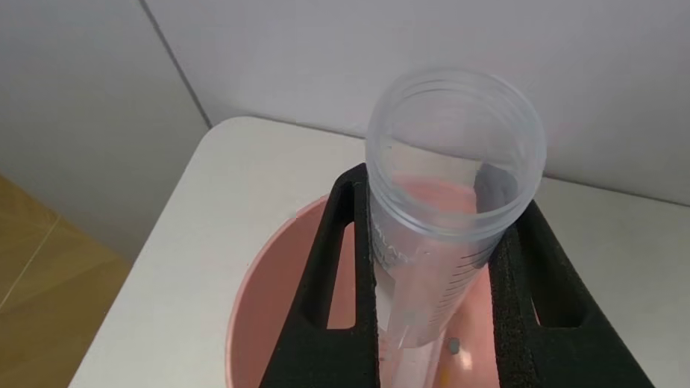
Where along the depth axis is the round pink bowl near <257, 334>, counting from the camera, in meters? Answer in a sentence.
The distance between the lens and the round pink bowl near <257, 334> is 0.217 m.
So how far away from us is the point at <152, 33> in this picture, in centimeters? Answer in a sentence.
From the viewpoint of this photo, the point at <152, 33> is 29.8 cm away.
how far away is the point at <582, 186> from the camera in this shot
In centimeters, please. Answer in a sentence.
The point at <582, 186> lies at roughly 30.2 cm from the camera.
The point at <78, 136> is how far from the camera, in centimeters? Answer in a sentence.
In camera coordinates, the point at <78, 136> has a depth of 46.6 cm.
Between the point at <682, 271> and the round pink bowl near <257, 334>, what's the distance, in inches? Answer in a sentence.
The vector from the point at <682, 271> to the round pink bowl near <257, 334> has a length of 9.8 in.
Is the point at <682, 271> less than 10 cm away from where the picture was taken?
No
